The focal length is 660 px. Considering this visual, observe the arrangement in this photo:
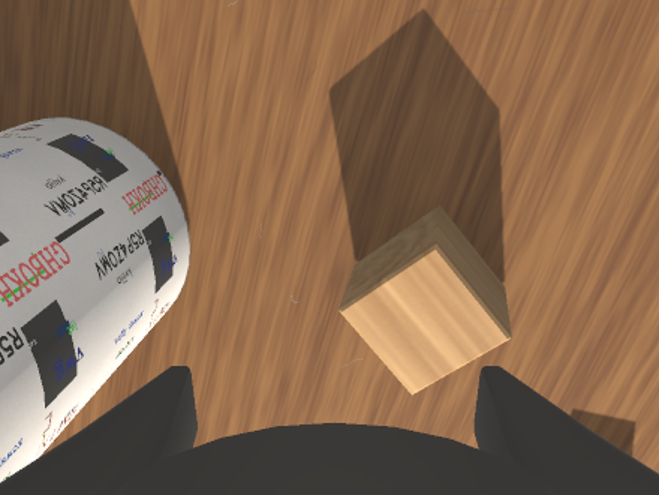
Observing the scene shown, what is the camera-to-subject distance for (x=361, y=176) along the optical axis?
0.191 metres

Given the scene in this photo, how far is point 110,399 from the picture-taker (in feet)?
0.790

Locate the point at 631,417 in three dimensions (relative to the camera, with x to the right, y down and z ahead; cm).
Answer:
(9.4, 5.3, 20.5)

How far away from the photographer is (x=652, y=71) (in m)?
0.167

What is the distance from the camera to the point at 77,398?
15.0cm

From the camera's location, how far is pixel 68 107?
0.200 meters

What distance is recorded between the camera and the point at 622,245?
0.185 metres

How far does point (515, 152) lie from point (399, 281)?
5.0 cm

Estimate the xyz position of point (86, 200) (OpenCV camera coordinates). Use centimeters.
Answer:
(-6.0, -1.2, 16.2)

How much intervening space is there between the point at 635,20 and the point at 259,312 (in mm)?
135

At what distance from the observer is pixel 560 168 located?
0.591 feet

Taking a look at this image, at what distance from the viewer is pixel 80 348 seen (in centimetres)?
14.5

